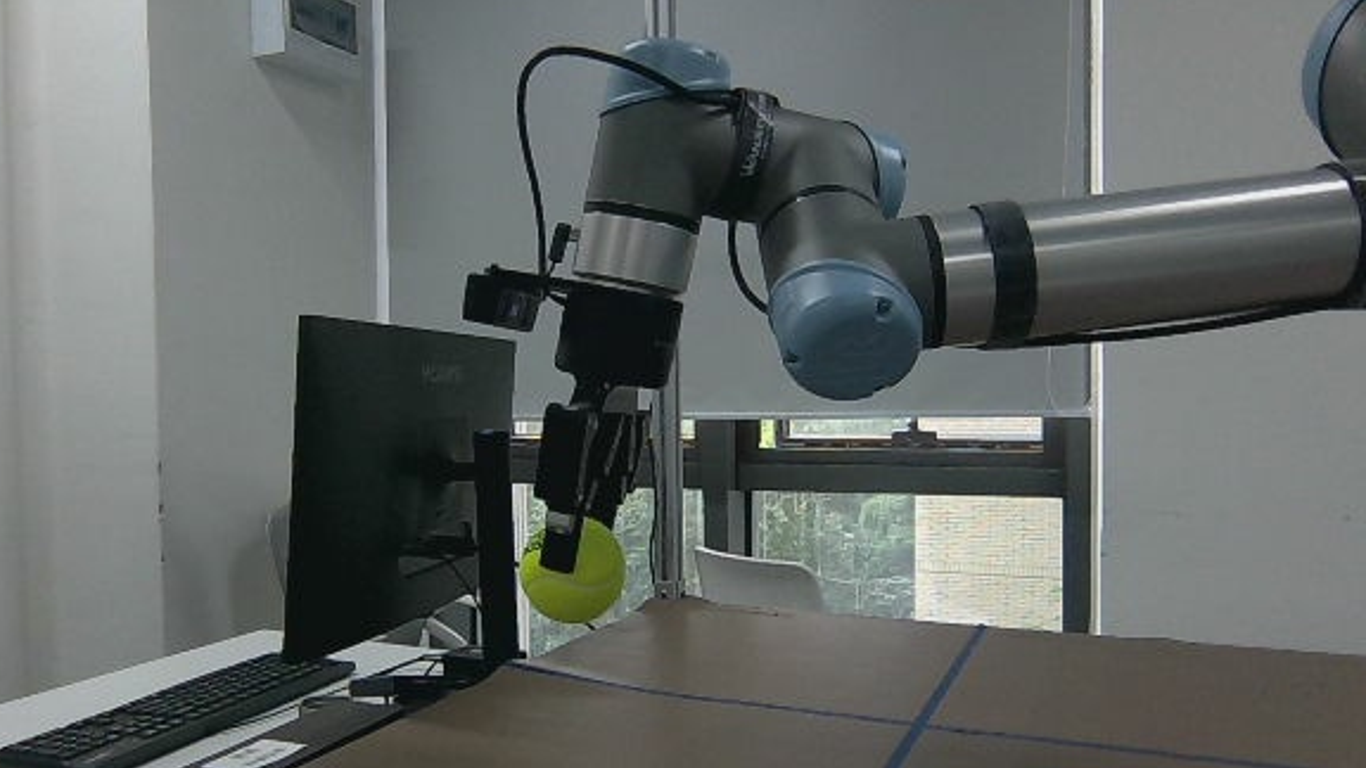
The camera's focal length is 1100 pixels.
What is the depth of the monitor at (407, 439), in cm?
116.7
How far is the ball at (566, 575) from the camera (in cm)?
67.9
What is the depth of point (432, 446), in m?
1.214
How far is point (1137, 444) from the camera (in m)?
2.263
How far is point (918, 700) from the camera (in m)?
0.966
